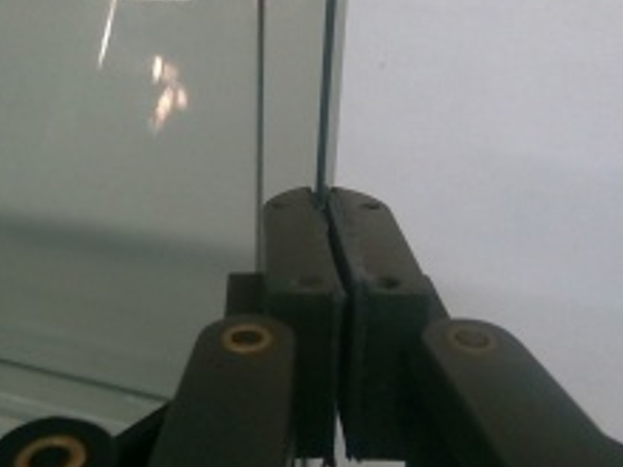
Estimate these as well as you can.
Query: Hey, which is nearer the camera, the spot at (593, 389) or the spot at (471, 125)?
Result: the spot at (593, 389)
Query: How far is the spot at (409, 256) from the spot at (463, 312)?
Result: 100 mm
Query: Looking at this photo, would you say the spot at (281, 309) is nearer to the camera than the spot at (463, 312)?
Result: yes
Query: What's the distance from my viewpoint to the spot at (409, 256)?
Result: 90 mm
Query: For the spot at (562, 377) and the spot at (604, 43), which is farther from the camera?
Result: the spot at (604, 43)
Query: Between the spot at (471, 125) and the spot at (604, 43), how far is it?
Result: 54 mm
